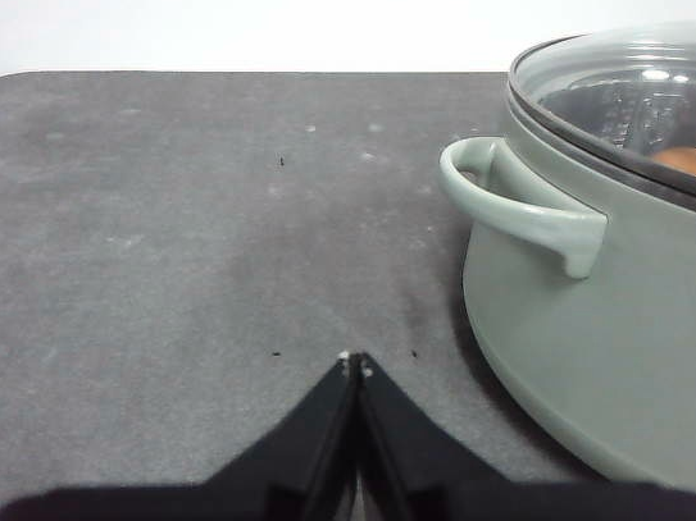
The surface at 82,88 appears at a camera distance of 0.66 m.
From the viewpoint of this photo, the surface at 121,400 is 0.28 m away.
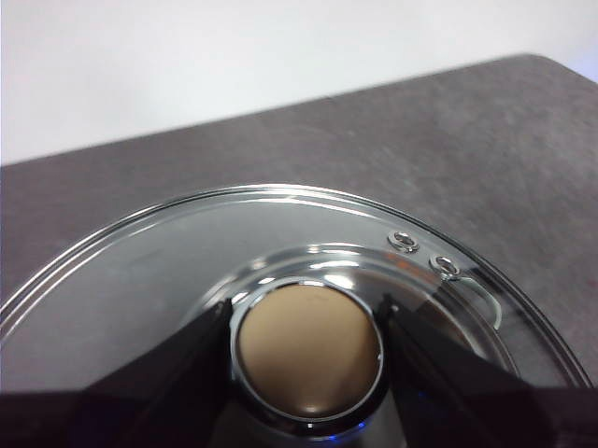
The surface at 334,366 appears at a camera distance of 0.11 m.
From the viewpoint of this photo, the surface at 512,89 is 0.85 m away.
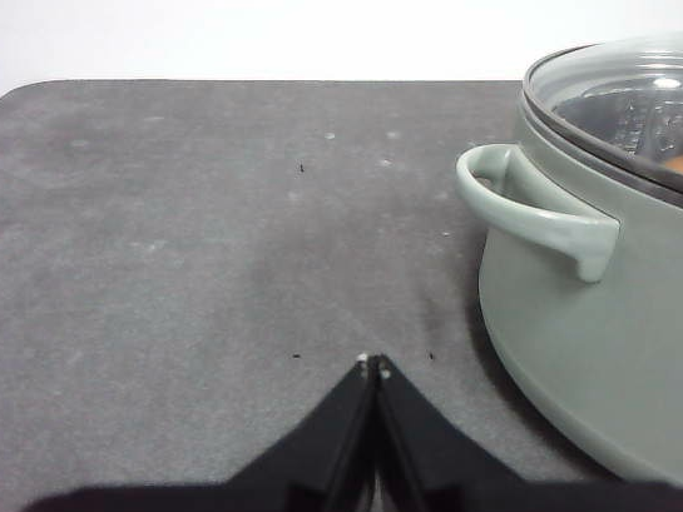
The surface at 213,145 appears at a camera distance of 0.55 m.
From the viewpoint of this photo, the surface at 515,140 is 0.25 m away.
